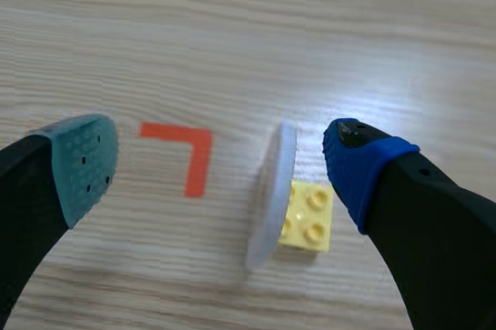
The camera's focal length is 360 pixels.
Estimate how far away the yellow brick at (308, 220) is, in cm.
17.7
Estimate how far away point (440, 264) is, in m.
0.077
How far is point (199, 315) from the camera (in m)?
0.172
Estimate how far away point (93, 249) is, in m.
0.180
